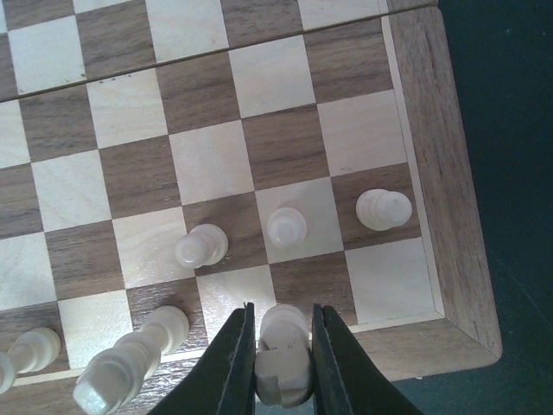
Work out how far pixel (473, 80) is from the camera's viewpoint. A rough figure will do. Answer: Roughly 15 centimetres.
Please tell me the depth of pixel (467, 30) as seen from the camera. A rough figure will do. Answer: The depth is 15 centimetres.
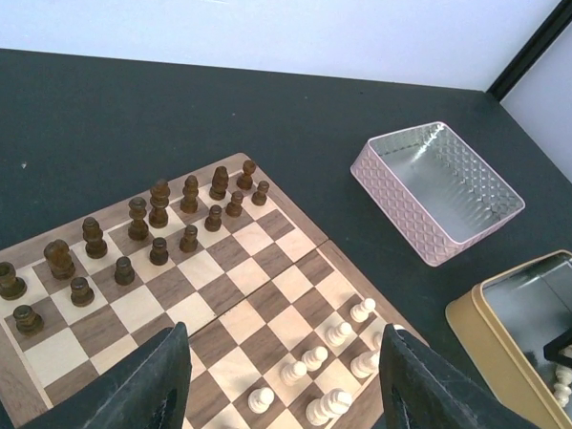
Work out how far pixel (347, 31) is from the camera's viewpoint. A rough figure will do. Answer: Roughly 61 centimetres.
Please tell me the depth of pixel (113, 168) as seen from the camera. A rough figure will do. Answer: The depth is 40 centimetres.
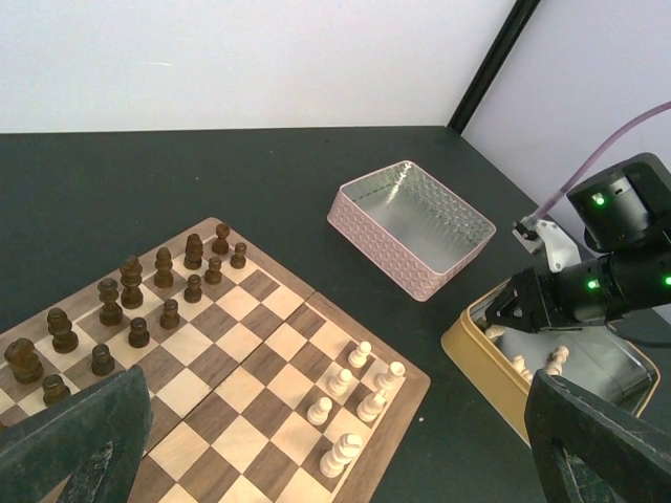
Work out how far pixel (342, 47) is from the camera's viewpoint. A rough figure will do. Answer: Roughly 65 centimetres.
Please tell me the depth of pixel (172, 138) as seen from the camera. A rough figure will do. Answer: The depth is 56 centimetres.
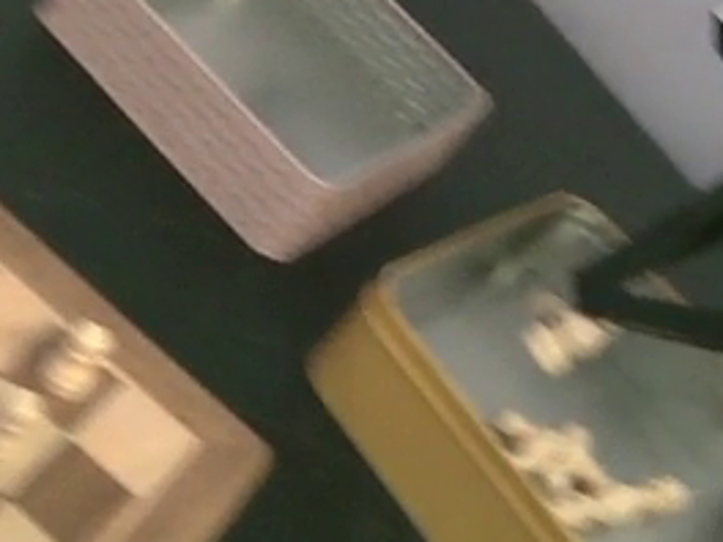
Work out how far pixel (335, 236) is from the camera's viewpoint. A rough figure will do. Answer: Roughly 52 centimetres.
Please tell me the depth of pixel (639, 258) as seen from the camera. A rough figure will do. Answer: The depth is 36 centimetres.
